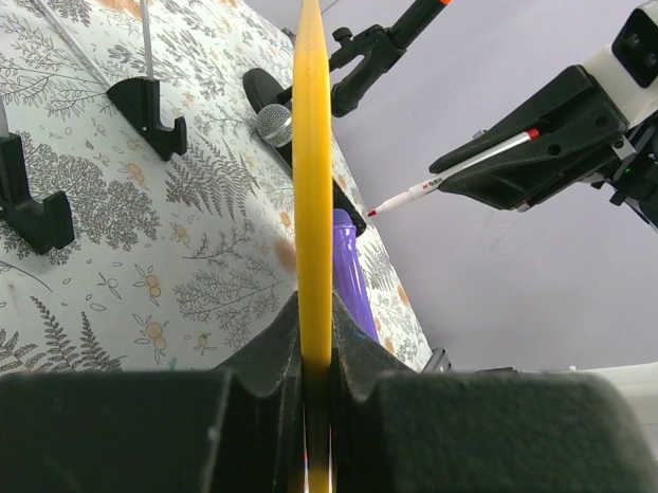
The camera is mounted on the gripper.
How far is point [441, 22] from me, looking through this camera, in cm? 78.8 centimeters
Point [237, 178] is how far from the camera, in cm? 45.0 centimeters
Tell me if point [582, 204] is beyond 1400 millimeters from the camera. no
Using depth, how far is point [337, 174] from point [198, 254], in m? 0.448 meters
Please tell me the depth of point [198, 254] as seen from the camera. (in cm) 34.5 centimeters
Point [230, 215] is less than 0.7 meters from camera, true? yes
